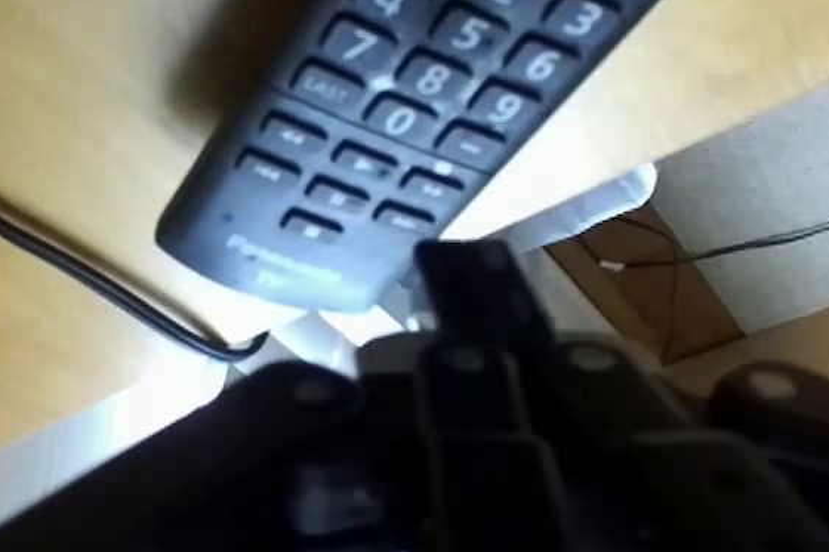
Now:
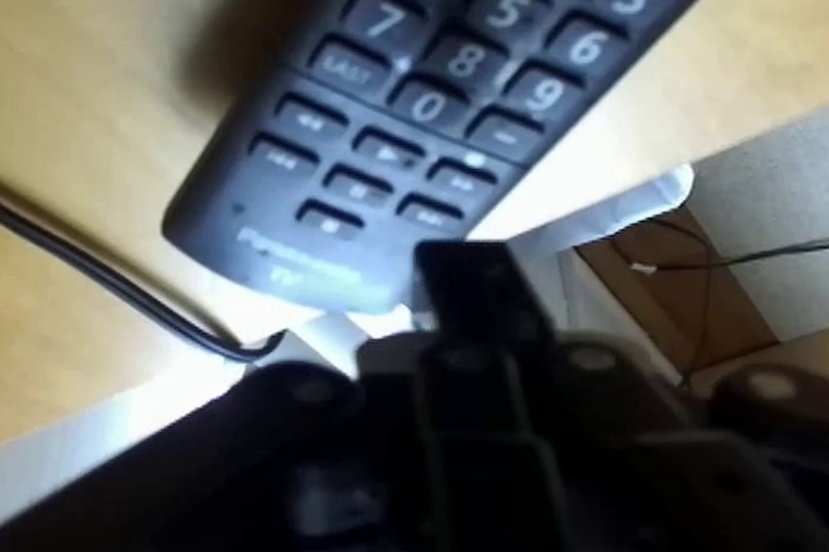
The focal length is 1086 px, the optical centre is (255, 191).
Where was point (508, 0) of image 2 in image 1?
[470, 25]
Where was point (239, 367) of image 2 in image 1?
[223, 367]
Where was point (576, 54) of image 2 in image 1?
[532, 71]
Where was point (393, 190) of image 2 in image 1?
[369, 197]
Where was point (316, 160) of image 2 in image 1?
[298, 171]
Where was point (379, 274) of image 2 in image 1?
[358, 275]
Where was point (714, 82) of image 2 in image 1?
[659, 92]
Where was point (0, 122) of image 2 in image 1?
[1, 141]
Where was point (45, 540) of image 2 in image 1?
on the gripper
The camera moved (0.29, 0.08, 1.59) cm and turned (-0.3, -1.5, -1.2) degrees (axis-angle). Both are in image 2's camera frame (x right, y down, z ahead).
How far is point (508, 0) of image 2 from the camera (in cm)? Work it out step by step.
In image 1: (470, 25)
Lens distortion: small
Without the rotation = (470, 25) rotated by (0.3, 1.5, 1.2) degrees = (503, 23)
Disparity in y = 23 - 0 = 23 px
Pixels from centre = 23 - 191 = -168 px
Depth = (focal length * move down - pixels from centre * move ahead) / disparity = (1086 * 0.08 - (-168) * 1.59) / 23 = (86.88 - (-267.12)) / 23 = 354 / 23 = 15.4 cm
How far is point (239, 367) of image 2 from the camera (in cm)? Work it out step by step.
In image 1: (223, 367)
Lens distortion: small
Without the rotation = (223, 367) rotated by (0.3, 1.5, 1.2) degrees = (248, 361)
Disparity in x = 248 - 239 = 9 px, too small to triangulate
Depth by eye ≈ 26.4 cm
